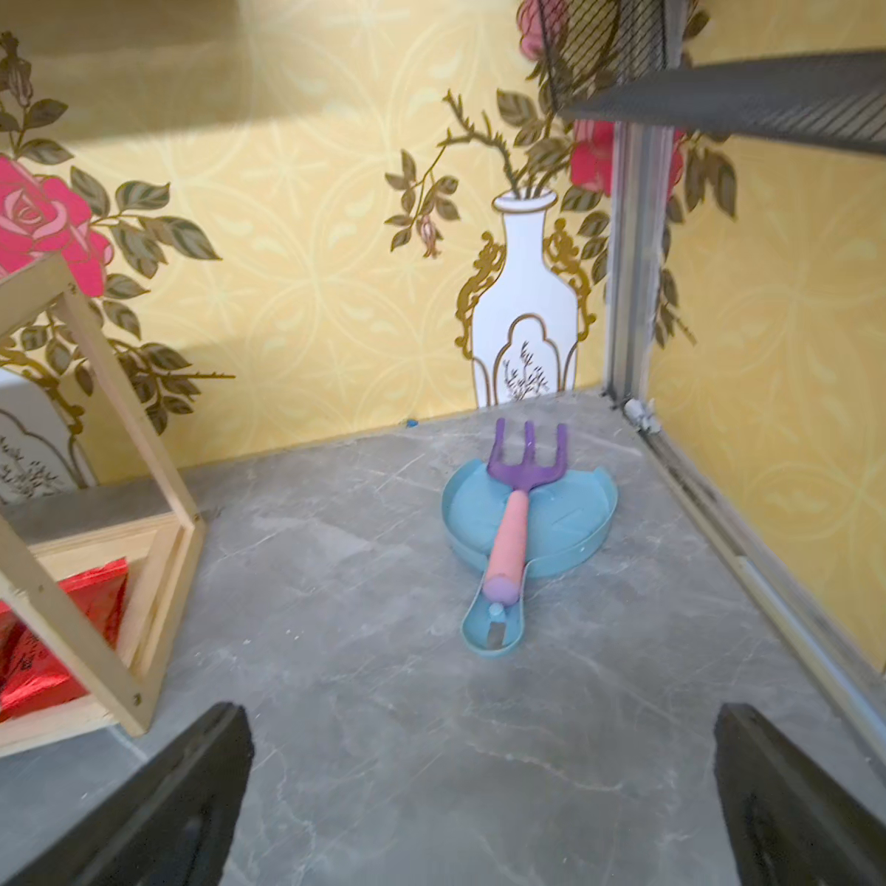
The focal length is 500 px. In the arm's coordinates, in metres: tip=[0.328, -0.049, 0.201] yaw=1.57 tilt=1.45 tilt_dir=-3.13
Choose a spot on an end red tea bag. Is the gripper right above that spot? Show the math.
End red tea bag: at (40, 684)
Spot straight below the gripper: below the image
Gap right in the image ≈ -0.283 m
Gap up in the image ≈ 0.127 m
Image right, in the arm's axes = (cos(yaw), sin(yaw)) = (cos(1.57), sin(1.57)) = (0.001, 1.000)
Image up, in the arm's axes = (-sin(yaw), cos(yaw)) = (-1.000, 0.001)
Move = gap right × image right + gap up × image up = -0.283 × (0.001, 1.000) + 0.127 × (-1.000, 0.001) = (-0.127, -0.283) m
New position = tip + move = (0.328, -0.049) + (-0.127, -0.283) = (0.201, -0.332) m
Length of the move = √((-0.127)² + (-0.283)²) = 0.310 m
Lined up (within 0.02 m)? 0.310 ≥ 0.02, so no
